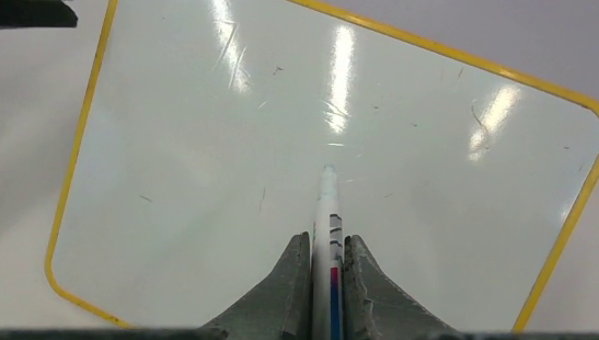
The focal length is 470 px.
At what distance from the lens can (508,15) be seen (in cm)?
59.4

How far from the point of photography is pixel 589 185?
269 millimetres

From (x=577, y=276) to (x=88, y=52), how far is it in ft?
2.20

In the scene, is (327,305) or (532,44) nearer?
(327,305)

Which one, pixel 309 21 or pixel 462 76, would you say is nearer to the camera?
pixel 462 76

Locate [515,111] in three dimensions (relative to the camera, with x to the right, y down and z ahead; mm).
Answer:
(131, -35, 278)

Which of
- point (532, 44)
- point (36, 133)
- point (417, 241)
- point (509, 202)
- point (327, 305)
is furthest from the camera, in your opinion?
point (532, 44)

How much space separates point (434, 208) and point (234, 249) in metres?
0.14

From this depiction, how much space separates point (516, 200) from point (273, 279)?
0.740ft

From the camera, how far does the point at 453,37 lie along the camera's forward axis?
64.4cm

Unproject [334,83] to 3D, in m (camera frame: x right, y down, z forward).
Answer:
(0.024, -0.056, 0.310)

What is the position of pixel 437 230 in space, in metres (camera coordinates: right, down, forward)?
(0.089, 0.039, 0.298)

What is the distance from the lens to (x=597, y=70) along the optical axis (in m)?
0.58

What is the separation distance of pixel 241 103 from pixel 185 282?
0.456 feet

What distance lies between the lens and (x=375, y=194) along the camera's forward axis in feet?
1.01

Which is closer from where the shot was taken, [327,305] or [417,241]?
[327,305]

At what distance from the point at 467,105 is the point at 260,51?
14.0 centimetres

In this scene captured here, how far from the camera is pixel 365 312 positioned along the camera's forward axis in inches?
3.30

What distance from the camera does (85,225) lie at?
376 mm

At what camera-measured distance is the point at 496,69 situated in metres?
0.28

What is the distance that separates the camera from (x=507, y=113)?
11.00 inches

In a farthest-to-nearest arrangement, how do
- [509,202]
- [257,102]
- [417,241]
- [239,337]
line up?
[257,102] > [417,241] > [509,202] > [239,337]

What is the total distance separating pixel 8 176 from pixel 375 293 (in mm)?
519
